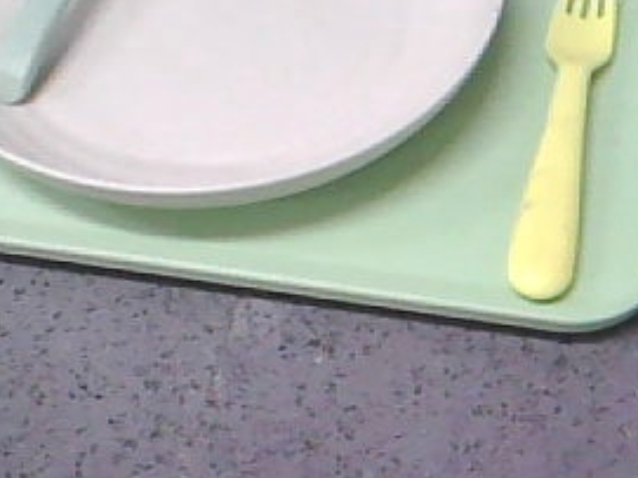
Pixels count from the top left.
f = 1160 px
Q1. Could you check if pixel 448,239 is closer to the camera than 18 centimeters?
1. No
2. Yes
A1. 1

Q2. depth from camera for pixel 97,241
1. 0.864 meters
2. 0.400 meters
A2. 2

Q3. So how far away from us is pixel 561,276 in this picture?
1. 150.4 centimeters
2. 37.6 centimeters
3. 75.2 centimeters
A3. 2

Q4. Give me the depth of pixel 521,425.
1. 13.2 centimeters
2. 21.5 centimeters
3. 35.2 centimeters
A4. 3

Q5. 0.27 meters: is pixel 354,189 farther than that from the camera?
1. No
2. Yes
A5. 2

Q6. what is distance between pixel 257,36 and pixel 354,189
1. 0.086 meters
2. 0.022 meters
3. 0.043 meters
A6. 1

